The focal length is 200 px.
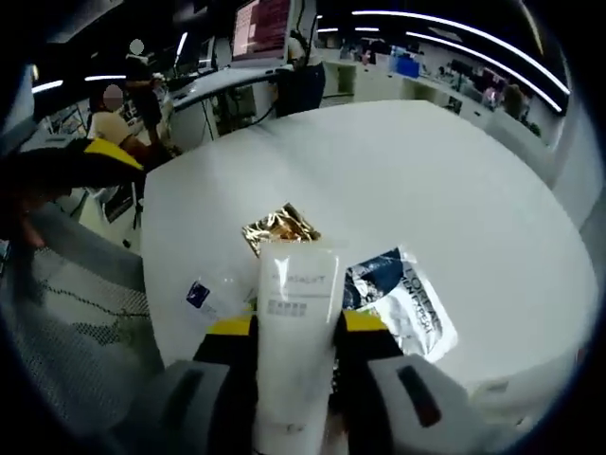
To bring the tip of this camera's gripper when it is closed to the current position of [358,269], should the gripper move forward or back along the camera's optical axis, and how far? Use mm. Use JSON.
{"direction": "forward", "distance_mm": 45}

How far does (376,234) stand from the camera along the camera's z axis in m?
0.202

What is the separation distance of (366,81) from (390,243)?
2.830 meters

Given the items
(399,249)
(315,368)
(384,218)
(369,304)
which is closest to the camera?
(315,368)

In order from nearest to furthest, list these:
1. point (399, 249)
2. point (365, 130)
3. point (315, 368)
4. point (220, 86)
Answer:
point (315, 368)
point (399, 249)
point (220, 86)
point (365, 130)

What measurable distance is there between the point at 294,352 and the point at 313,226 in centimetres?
14.0

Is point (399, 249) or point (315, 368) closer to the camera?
point (315, 368)

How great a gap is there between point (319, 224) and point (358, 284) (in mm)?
80

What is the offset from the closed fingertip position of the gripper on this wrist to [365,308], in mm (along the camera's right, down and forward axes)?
(42, 13, 20)

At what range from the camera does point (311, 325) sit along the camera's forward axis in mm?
103

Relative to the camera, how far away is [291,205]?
0.768 ft

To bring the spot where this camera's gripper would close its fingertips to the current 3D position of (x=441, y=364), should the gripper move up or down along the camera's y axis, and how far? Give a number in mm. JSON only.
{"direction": "down", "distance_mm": 65}

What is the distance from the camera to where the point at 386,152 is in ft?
1.030

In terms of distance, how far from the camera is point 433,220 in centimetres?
20.9

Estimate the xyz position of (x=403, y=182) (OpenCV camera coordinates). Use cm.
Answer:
(15.1, -6.3, 25.7)

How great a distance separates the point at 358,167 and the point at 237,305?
0.810 feet

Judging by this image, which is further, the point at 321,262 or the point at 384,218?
the point at 384,218

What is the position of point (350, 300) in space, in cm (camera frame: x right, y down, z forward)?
(4.2, 6.2, 15.4)

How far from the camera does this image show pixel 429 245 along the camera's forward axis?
0.615 feet

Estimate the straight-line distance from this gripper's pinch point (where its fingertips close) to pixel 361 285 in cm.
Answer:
5.4

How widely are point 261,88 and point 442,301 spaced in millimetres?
1998

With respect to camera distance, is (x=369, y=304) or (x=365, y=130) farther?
(x=365, y=130)

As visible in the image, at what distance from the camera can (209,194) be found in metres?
0.259

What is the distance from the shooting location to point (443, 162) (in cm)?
29.9

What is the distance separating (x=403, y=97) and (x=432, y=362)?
2.728m

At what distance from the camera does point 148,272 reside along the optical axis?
7.08 inches

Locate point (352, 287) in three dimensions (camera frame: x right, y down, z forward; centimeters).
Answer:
(4.5, 5.3, 16.1)
